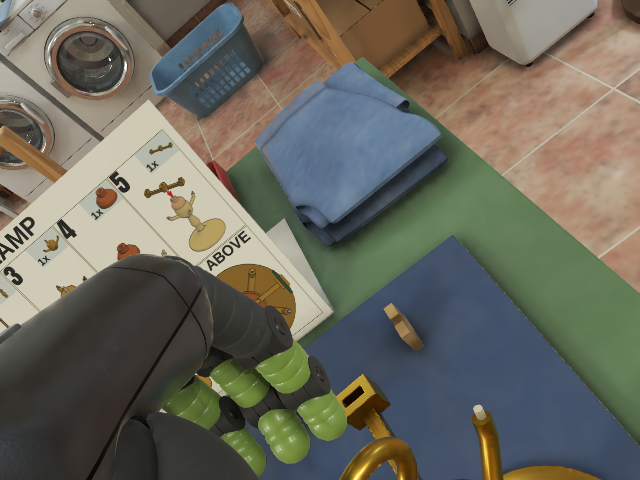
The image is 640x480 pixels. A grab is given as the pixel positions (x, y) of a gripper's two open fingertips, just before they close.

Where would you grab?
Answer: [[399, 349], [427, 329]]

